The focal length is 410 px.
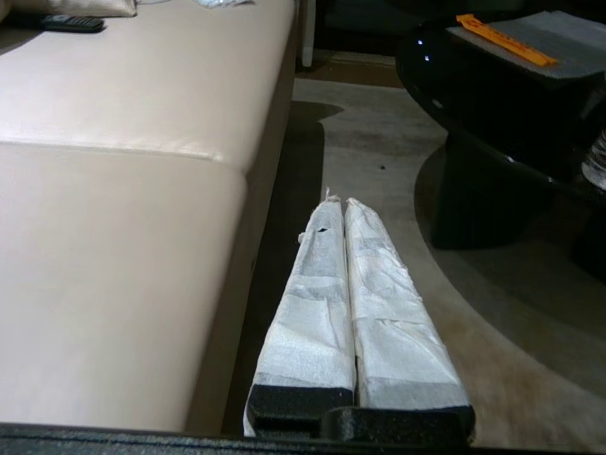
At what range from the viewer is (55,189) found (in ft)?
1.586

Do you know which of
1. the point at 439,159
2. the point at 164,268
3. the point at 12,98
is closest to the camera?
the point at 164,268

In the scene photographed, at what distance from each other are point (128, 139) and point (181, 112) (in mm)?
99

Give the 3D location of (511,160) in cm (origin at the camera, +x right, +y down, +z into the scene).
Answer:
(30.2, -9.6, 59.1)

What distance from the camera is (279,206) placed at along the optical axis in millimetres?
1139

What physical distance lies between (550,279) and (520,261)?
0.259ft

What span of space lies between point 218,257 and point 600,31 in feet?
3.831

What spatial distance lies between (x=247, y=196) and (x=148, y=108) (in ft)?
0.791

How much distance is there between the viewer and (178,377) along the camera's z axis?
32.9 cm

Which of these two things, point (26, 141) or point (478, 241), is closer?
point (26, 141)

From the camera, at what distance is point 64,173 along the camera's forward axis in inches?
20.10

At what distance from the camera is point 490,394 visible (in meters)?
0.788

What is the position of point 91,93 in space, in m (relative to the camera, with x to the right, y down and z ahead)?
(-0.344, -0.217, 0.663)

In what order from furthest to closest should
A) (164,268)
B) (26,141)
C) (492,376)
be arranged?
(492,376) > (26,141) > (164,268)

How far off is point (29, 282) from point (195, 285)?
0.150 m

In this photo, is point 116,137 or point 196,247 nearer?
point 196,247

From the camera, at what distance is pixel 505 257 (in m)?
1.058

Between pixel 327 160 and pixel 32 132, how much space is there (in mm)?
880

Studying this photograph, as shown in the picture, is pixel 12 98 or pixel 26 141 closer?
pixel 26 141

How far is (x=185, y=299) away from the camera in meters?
0.383

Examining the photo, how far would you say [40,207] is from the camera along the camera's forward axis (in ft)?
1.491

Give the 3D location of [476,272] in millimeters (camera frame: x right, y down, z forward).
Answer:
(434, 112, 1017)

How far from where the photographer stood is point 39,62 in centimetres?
72.9
